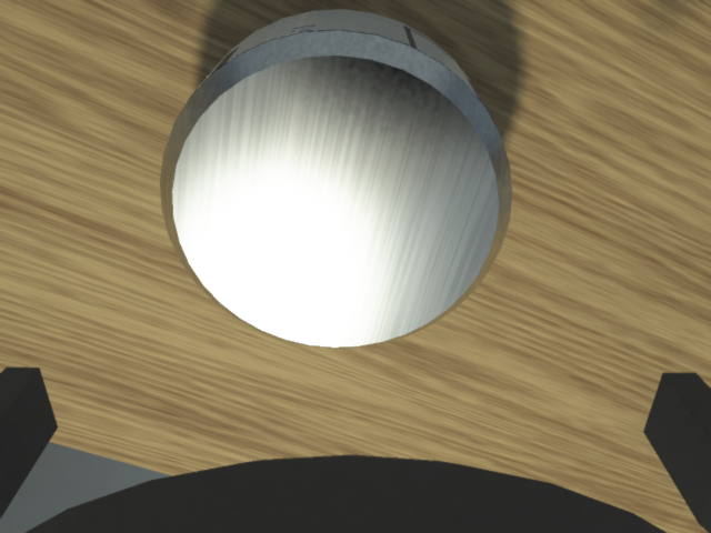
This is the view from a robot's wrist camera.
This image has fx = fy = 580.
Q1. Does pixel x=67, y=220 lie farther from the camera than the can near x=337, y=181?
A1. Yes.

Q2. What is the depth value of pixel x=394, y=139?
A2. Looks like 12.8 centimetres.

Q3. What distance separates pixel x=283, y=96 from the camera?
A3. Its depth is about 12.3 centimetres.

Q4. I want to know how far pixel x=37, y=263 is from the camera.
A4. The camera is 18.7 centimetres from pixel x=37, y=263.

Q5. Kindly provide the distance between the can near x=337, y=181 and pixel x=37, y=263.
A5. Roughly 11.4 centimetres in a straight line.

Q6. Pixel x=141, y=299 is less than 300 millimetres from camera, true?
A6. Yes.

